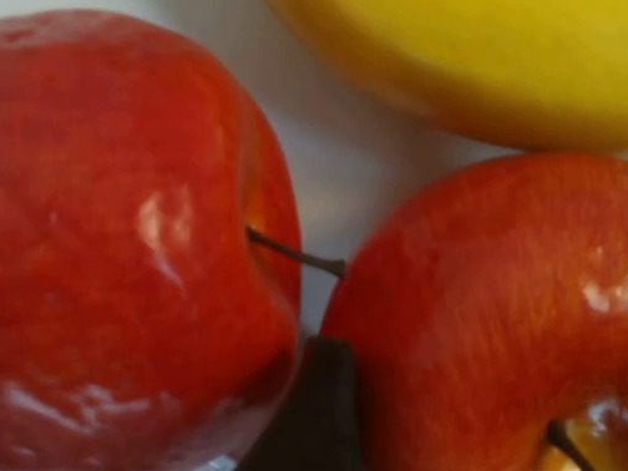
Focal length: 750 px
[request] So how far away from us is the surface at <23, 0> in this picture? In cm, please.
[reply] 16.2 cm.
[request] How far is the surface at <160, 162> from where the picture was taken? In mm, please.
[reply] 98 mm.
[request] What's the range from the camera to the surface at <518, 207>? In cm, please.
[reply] 10.4 cm.
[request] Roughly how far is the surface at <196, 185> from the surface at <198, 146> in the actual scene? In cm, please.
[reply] 0.6 cm.
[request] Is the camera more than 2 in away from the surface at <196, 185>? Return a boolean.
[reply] True
